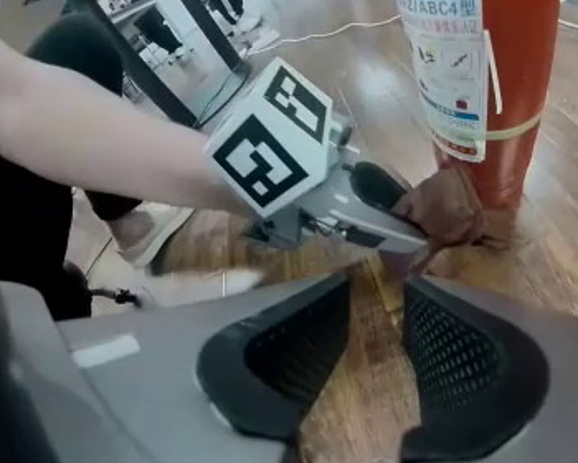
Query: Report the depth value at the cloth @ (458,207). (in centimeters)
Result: The depth is 15.1 cm.
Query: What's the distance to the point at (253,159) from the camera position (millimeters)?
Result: About 159 mm from the camera.
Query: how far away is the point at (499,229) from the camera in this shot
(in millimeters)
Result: It's 235 mm away.
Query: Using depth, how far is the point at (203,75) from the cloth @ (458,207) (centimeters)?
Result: Just about 156.0 cm.
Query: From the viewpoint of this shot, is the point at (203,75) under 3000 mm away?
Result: yes
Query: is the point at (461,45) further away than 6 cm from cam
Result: yes
